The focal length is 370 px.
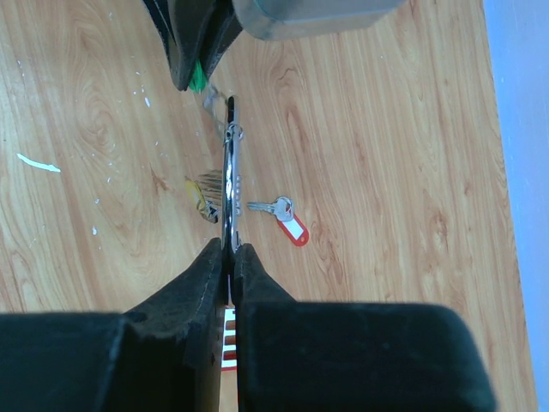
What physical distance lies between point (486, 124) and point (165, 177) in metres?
0.47

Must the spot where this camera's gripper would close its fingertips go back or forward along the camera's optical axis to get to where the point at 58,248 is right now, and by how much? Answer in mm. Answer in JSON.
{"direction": "forward", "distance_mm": 150}

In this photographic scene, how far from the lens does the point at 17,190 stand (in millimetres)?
283

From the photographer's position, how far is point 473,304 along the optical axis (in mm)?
551

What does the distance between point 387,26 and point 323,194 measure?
8.84 inches

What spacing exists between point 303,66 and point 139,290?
0.29 m

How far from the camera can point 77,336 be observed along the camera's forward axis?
0.03m

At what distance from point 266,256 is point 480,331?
377 mm

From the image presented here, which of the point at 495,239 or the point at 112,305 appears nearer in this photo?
the point at 112,305

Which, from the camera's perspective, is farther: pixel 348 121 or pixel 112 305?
pixel 348 121

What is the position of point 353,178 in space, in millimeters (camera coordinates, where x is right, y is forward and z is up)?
(92, 442, 32)

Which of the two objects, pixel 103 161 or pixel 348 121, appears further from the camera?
pixel 348 121

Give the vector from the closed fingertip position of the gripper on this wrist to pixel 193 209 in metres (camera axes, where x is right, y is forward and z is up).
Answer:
(-0.061, 0.204, 0.014)

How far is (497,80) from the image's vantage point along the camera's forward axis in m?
0.56

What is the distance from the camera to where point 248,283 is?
0.10 metres

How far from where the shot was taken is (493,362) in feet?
1.90

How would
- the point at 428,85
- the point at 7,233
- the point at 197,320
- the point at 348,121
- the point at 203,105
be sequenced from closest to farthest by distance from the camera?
the point at 197,320, the point at 7,233, the point at 203,105, the point at 348,121, the point at 428,85

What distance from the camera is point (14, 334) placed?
3.1cm

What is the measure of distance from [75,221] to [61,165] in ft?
0.16

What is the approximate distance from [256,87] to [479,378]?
37.3cm

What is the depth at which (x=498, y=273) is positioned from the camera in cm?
57.4

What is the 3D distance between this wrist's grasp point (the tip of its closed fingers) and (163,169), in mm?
214

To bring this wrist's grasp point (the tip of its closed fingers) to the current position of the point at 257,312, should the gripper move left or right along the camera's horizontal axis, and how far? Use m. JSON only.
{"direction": "right", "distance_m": 0.016}

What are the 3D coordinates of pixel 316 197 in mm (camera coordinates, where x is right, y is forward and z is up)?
(47, 418, 9)

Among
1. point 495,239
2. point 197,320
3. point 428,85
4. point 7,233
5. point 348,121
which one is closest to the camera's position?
point 197,320

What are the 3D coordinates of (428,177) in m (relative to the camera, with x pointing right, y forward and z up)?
(0.201, 0.499, 0.038)

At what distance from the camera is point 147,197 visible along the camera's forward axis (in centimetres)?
33.2
